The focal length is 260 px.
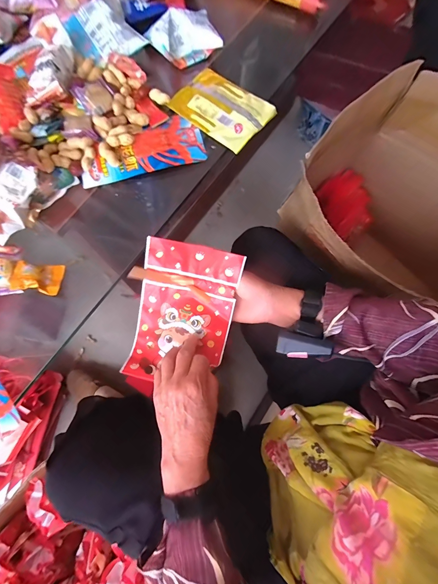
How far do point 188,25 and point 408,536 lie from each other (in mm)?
675

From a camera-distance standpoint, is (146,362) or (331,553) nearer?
(331,553)

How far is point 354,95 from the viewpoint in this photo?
0.79m

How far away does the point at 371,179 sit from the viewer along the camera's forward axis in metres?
0.81

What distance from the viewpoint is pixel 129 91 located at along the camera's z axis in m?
0.45

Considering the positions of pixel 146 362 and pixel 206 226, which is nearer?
pixel 146 362

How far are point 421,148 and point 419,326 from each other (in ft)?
1.83

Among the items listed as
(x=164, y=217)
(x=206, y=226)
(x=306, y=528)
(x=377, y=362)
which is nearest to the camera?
(x=306, y=528)

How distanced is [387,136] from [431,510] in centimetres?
76.6

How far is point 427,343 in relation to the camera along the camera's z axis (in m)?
0.33

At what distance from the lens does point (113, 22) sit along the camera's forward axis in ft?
1.45

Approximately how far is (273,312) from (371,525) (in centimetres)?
24.8

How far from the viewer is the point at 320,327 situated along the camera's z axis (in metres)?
0.36

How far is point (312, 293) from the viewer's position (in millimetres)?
401

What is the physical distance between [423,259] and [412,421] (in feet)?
2.43

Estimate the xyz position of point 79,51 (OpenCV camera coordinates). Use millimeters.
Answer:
(-235, -395, 460)

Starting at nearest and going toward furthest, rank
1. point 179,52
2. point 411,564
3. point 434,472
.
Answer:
point 411,564 < point 434,472 < point 179,52

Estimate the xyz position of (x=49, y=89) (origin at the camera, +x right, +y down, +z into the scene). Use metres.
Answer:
(-0.254, -0.296, 0.402)

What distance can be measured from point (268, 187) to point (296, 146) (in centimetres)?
15.3

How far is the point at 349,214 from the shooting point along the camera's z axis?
0.77m

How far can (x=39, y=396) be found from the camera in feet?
2.16

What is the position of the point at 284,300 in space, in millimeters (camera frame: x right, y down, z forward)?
(91, 15, 386)

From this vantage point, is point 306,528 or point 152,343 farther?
point 152,343
